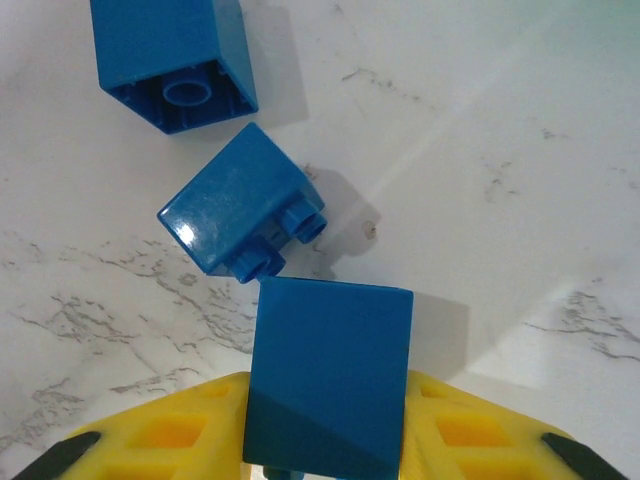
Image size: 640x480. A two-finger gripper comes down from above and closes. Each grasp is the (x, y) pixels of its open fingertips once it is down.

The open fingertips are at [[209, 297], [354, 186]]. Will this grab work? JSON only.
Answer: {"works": true}

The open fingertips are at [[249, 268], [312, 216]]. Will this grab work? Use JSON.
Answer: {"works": false, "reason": "too_narrow"}

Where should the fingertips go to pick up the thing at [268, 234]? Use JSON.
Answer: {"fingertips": [[196, 287], [337, 156]]}

